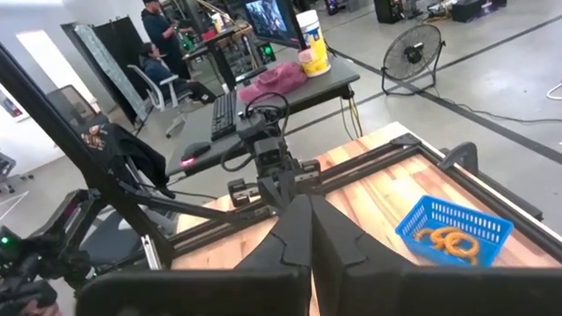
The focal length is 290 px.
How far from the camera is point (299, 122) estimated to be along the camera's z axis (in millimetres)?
3107

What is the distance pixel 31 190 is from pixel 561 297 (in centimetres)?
536.7

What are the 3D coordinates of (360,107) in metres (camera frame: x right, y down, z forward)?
(0.790, -0.504, 2.926)

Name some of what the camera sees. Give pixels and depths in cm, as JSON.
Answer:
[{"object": "blue basket", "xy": [488, 223], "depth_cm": 50.8}]

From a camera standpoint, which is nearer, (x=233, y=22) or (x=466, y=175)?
(x=466, y=175)

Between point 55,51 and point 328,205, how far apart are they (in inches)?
228.14

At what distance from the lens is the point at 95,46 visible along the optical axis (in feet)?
14.549

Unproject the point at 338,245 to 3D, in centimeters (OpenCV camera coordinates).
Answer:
(1.4, 2.1, 6.9)

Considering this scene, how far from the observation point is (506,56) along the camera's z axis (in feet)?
8.968

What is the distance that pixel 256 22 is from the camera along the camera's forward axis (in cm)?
120.4

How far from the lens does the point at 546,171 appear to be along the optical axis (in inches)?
62.40

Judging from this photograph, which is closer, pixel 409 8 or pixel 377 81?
pixel 377 81

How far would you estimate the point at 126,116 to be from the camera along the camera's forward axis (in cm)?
477.7

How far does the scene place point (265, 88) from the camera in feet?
3.616

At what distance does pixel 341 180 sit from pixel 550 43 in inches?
123.03

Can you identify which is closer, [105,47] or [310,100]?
[310,100]

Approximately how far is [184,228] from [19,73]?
525 mm

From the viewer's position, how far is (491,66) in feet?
8.824
